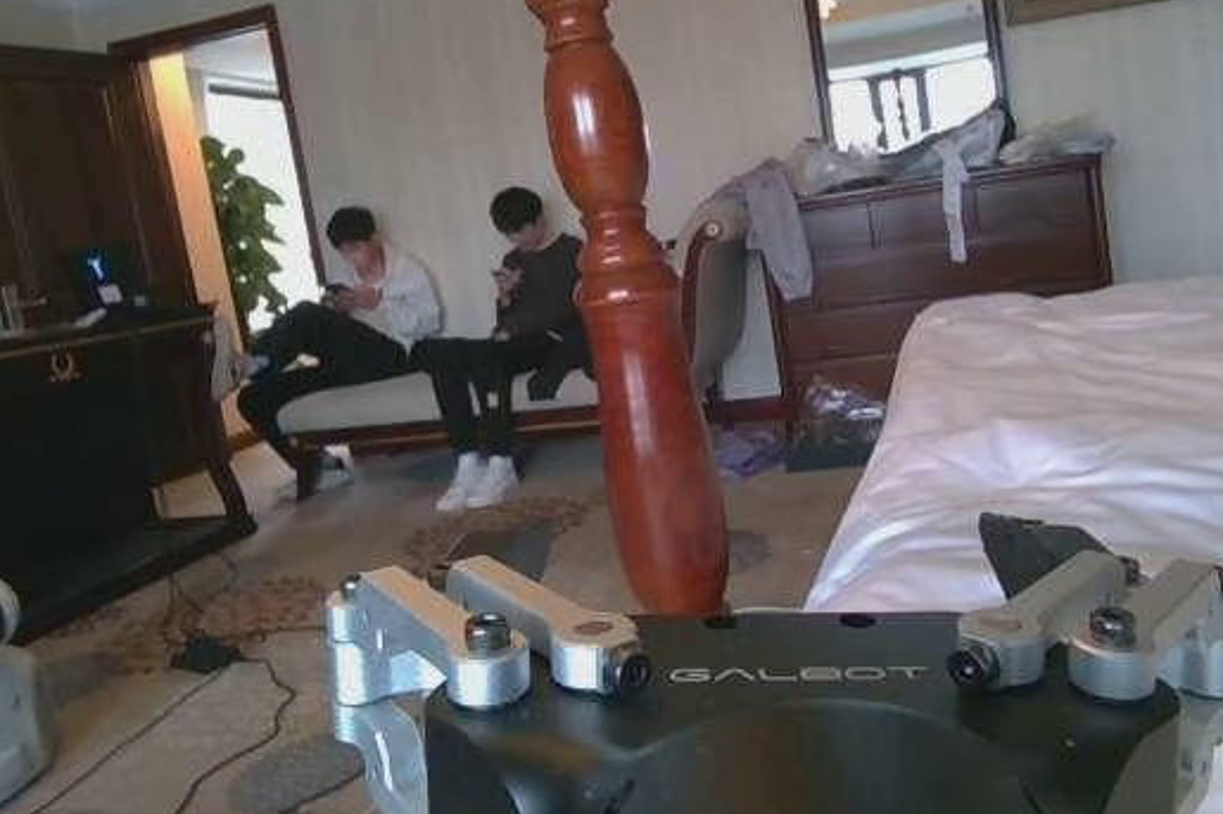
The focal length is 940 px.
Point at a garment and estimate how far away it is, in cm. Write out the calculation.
Position in the image: (352, 354)
Opposite edges: (251, 425), (363, 326)
Size in the image = √((363 − 251)² + (425 − 326)²) = 149 px
Actual size ≈ 56.5 cm
Depth = focal length × actual size ÷ size in the image = 940 × 56.5 ÷ 149 = 356.4 cm
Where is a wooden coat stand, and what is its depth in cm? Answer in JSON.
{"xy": [658, 466], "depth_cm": 76.7}
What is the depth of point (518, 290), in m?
3.772
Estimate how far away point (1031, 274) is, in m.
3.148
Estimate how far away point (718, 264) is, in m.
3.256
